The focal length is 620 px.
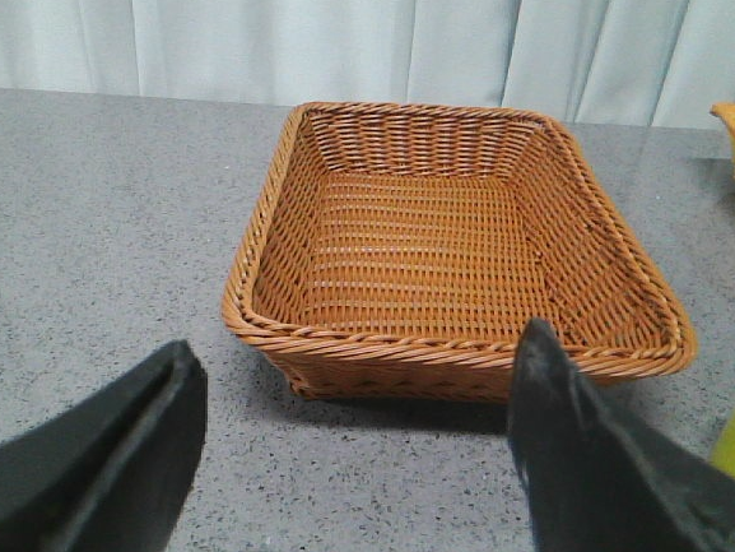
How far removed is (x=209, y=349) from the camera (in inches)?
15.19

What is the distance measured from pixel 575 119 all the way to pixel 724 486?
75.0 cm

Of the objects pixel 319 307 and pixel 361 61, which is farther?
pixel 361 61

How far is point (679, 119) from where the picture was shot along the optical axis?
0.76m

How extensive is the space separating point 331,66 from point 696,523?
0.72 m

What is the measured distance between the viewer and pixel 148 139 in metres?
0.64

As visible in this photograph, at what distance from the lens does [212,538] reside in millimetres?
286

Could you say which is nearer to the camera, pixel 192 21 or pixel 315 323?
pixel 315 323

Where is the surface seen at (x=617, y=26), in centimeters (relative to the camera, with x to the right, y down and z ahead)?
(28.1, -28.1, 69.5)

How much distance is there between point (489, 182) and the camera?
57.8 centimetres

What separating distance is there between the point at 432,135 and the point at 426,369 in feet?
1.04

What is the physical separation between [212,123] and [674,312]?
20.72 inches

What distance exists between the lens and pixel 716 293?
46.7 centimetres

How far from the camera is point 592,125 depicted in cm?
75.3

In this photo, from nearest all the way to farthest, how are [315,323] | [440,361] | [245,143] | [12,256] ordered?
1. [440,361]
2. [315,323]
3. [12,256]
4. [245,143]

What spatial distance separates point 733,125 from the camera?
22.58 inches

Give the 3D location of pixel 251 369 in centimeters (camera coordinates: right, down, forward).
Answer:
(-6.9, 5.5, 37.4)

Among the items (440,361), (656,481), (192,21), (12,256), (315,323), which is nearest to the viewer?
(656,481)

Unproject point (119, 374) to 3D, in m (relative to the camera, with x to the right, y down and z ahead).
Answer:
(-0.143, 0.056, 0.366)

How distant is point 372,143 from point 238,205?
0.445 ft

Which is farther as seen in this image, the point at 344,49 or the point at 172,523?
the point at 344,49

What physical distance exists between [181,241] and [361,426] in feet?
0.75

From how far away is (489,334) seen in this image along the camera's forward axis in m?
0.40
